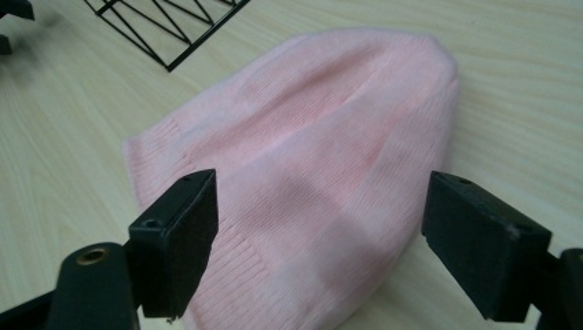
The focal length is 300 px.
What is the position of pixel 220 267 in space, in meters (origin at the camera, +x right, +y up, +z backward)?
(-0.038, -0.055, -0.161)

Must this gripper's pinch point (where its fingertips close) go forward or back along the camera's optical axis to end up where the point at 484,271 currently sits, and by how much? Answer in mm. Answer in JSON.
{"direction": "back", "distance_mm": 42}

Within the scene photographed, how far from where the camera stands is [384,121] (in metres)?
0.163

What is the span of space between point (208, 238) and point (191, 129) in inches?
5.18

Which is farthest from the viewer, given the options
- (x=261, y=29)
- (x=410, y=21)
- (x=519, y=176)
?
(x=261, y=29)

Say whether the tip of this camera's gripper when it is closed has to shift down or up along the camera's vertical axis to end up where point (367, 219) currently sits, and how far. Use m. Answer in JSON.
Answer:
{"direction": "down", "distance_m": 0.020}

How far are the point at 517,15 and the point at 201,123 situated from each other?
23.5cm

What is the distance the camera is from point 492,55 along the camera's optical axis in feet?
0.664

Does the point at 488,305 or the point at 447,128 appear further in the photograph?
the point at 447,128

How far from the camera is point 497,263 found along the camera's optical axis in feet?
0.219

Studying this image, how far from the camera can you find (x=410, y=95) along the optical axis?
0.541 feet

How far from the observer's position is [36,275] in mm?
224

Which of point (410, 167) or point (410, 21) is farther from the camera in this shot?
point (410, 21)

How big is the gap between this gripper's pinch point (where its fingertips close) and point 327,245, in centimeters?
4.7

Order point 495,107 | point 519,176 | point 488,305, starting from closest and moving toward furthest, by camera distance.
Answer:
point 488,305 → point 519,176 → point 495,107

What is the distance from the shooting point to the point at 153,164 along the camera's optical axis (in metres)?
0.203

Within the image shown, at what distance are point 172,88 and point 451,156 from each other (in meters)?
0.237

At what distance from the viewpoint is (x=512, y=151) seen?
0.171 meters

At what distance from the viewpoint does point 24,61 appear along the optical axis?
15.05 inches

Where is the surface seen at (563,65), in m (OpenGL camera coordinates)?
(0.170, 0.062, -0.186)

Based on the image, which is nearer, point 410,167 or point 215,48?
point 410,167

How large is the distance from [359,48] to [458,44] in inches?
3.33

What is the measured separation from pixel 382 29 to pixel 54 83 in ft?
1.185

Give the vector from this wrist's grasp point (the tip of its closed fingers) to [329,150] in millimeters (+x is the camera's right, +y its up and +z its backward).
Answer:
(12, 14, -54)

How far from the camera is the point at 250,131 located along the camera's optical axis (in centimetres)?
19.3

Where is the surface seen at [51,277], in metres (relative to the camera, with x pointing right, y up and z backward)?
(-0.177, -0.083, -0.219)

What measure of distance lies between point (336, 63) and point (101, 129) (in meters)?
0.228
